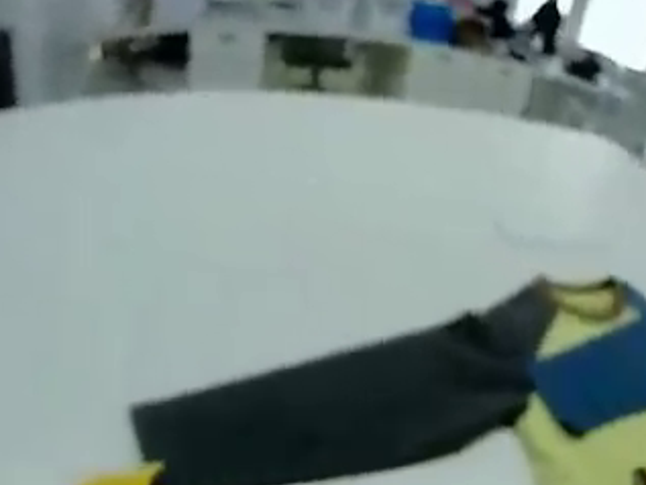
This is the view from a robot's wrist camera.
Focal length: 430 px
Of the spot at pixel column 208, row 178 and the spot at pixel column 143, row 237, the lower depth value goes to the spot at pixel column 143, row 237.
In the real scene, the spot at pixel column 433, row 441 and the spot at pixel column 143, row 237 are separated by thirty-nine centimetres, point to point.
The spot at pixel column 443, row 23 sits two hundred twenty-six centimetres from the camera.
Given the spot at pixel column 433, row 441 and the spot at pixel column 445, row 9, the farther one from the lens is the spot at pixel column 445, row 9.
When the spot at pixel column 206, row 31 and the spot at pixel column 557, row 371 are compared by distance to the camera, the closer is the spot at pixel column 557, row 371.
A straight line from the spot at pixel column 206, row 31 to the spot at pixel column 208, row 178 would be one hundred seventy-nine centimetres long.
